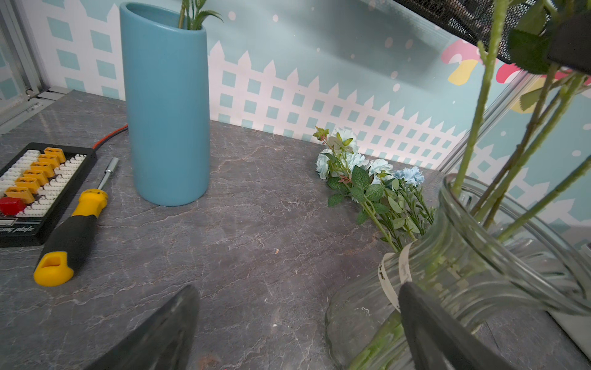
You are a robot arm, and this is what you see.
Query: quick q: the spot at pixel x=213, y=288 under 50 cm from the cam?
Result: yes
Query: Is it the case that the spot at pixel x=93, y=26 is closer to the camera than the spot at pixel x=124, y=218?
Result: no
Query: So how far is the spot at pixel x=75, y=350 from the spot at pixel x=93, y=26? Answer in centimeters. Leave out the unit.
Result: 50.2
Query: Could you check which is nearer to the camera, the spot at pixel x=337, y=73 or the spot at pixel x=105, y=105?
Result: spot at pixel x=105, y=105
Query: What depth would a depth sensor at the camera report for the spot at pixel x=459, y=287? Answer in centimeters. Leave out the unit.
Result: 13.3
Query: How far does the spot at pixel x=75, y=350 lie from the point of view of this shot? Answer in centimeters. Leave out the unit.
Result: 17.5
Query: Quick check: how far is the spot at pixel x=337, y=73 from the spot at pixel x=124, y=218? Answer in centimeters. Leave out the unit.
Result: 52.7
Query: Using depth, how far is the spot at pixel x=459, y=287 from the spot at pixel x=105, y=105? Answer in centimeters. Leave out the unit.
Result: 59.7
